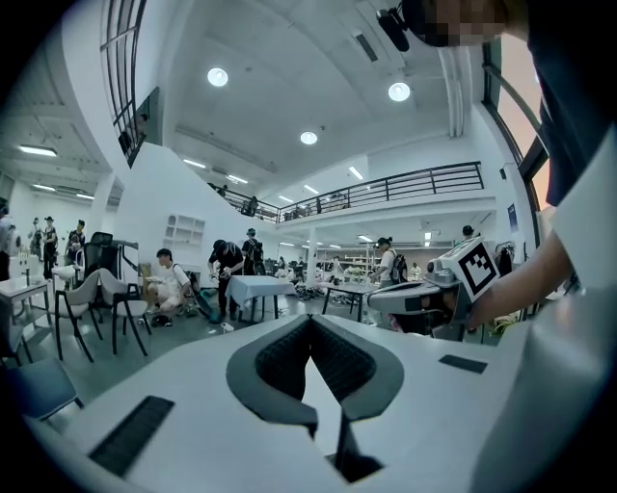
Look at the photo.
Input: Work out how far pixel (x=321, y=122) is from the camera's viewpoint. A rough figure will do.
Output: 4.4 m
Input: distance camera pixel (x=263, y=185)
A rough figure will do.
Output: 9.1 m
Input: Tell me which of pixel (x=246, y=129) and pixel (x=401, y=142) sits nearer to the lens.
Output: Pixel (x=401, y=142)
Input: I'd like to know the distance between pixel (x=246, y=129) and pixel (x=213, y=235). A rough figure will do.
Output: 4.5 m
Input: Tell me the distance from the viewpoint to pixel (x=382, y=182). A rough figure will do.
Output: 4.3 m
Input: Looking at this photo, what's the depth of pixel (x=213, y=235)? A rough figure will do.
Output: 3.7 m
Input: Range to pixel (x=266, y=116)? A rough figure will do.
Output: 4.2 m
Input: Checking: how far is pixel (x=382, y=182) from pixel (x=263, y=185)? A rough figure will do.
Output: 7.4 m
